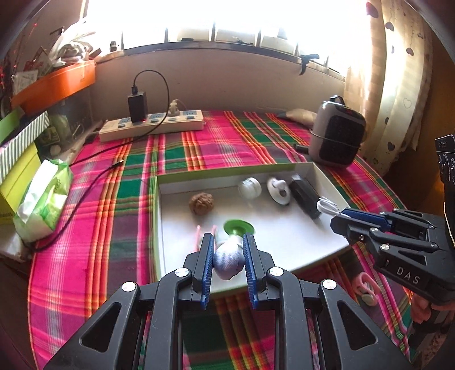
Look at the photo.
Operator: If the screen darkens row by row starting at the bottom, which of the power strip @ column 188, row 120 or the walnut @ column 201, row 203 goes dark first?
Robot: the walnut
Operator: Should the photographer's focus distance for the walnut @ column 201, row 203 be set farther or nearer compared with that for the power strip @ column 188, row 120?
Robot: nearer
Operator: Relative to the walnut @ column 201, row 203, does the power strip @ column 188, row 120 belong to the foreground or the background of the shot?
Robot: the background
